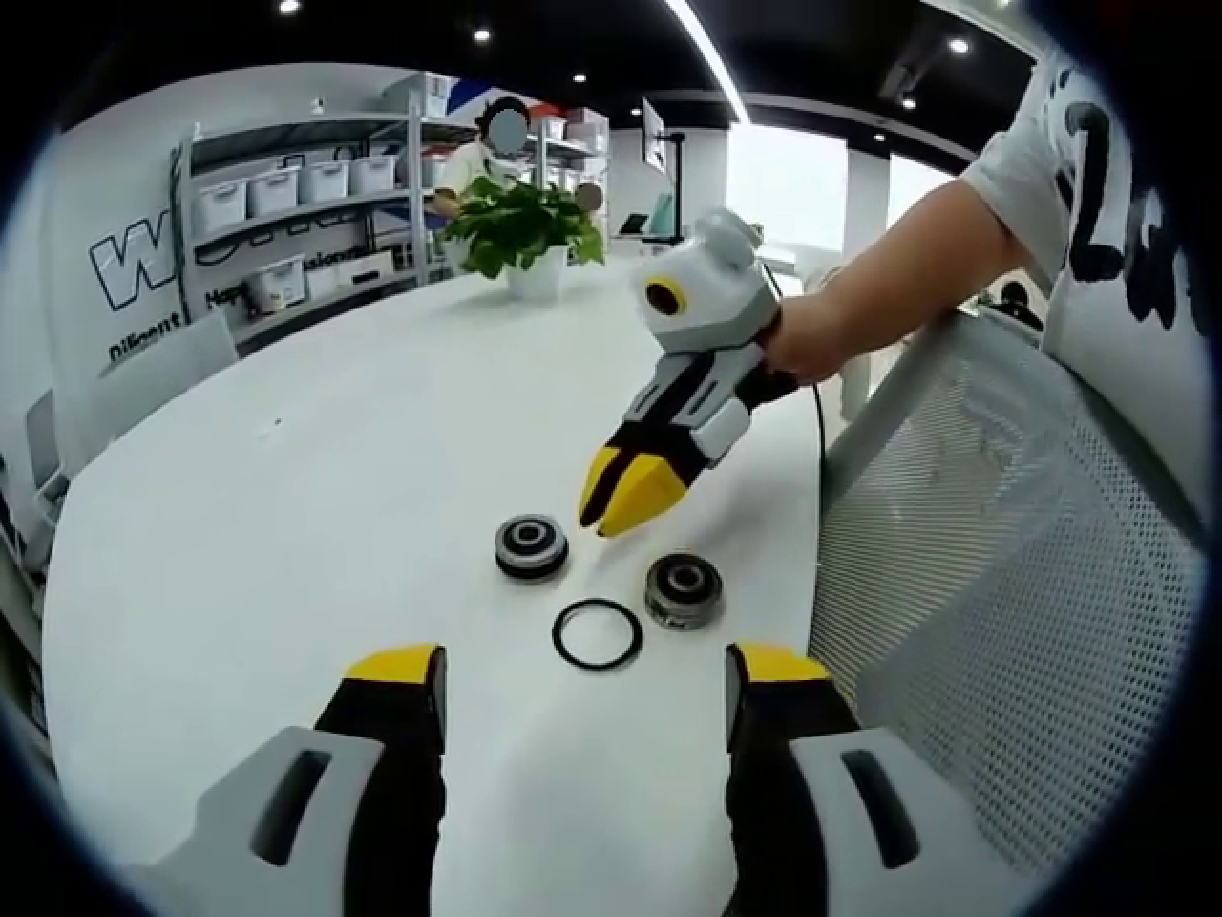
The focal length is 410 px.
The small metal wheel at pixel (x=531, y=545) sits 0.224 m from the camera.
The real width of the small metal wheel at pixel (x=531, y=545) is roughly 0.042 m.
